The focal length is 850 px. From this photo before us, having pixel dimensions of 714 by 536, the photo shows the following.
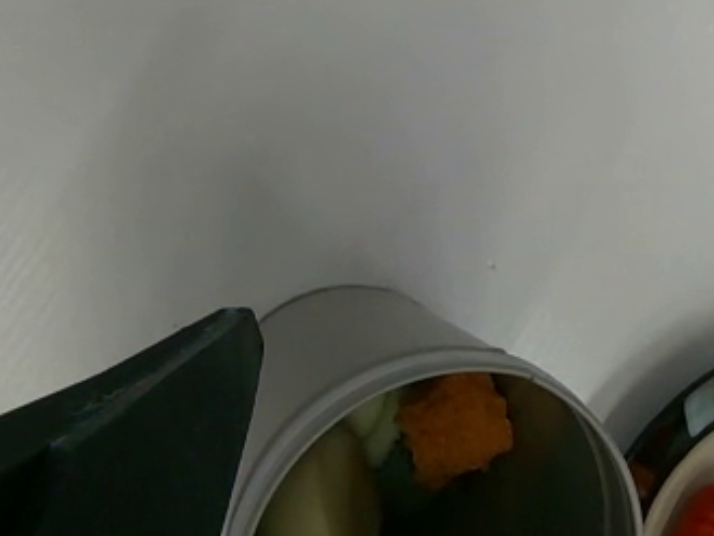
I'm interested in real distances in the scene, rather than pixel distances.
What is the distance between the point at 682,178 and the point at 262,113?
0.620 feet

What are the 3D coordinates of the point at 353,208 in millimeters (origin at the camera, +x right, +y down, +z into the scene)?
(-1, -24, 347)

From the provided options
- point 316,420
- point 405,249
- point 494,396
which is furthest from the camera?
point 405,249

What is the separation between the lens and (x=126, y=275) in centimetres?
33.6

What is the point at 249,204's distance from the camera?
340 mm

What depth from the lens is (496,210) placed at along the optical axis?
1.172 ft

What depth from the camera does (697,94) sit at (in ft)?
1.205

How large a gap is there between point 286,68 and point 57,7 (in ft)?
0.276

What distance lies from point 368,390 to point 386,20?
0.198m

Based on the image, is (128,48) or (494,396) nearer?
(494,396)

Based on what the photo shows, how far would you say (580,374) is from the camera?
0.371m

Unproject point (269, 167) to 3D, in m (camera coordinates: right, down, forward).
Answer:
(-0.033, -0.040, 0.340)

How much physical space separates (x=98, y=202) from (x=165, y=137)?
0.112 ft

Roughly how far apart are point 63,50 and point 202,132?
56 mm

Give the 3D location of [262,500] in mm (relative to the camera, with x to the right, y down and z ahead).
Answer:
(-20, 51, 196)

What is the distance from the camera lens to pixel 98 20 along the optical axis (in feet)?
1.065

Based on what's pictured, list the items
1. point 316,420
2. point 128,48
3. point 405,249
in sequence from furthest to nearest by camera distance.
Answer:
1. point 405,249
2. point 128,48
3. point 316,420

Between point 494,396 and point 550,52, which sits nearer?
point 494,396

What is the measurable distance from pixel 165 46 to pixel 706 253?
0.251m

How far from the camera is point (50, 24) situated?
12.69 inches

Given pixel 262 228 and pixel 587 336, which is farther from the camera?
pixel 587 336

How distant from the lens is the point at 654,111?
1.197 feet

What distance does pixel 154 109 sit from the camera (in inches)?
13.03
